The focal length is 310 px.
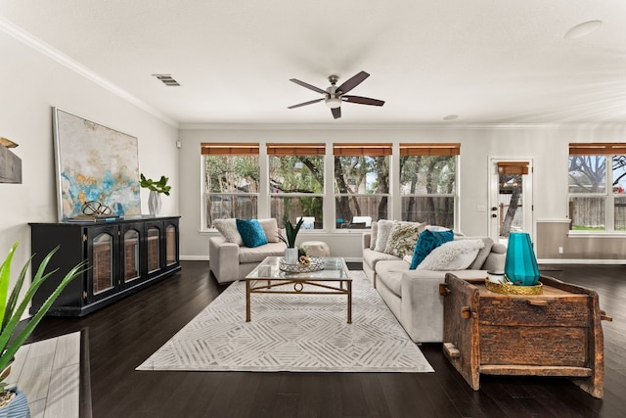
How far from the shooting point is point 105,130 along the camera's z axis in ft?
12.9

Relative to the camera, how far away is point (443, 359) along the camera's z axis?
219 centimetres

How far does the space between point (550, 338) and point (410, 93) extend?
11.1ft

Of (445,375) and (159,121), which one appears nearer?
(445,375)

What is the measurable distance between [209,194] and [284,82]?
2.94 m

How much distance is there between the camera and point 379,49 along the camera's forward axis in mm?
3080

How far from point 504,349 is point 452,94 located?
353 cm

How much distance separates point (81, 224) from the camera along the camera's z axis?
2.96m

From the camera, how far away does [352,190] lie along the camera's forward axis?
5992 mm

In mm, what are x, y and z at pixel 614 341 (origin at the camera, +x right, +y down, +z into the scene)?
(2395, 1048, 2498)

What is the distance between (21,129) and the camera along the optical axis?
9.45ft

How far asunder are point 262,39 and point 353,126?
3.17 meters

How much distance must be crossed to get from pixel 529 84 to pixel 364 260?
10.2 feet

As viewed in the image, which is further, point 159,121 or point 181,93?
point 159,121

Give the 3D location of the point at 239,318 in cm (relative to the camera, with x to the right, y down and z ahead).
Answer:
(-68, 101, 289)

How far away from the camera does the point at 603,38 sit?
2.85m

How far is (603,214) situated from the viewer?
228 inches

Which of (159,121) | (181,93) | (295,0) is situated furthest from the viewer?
(159,121)

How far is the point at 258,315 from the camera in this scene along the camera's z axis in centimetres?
296

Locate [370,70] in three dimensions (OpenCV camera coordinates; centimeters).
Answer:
(65, -156, 356)

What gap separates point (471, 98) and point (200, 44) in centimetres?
363

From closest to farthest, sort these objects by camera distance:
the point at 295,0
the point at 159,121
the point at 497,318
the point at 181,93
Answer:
the point at 497,318, the point at 295,0, the point at 181,93, the point at 159,121

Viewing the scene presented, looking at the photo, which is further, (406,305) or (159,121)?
(159,121)
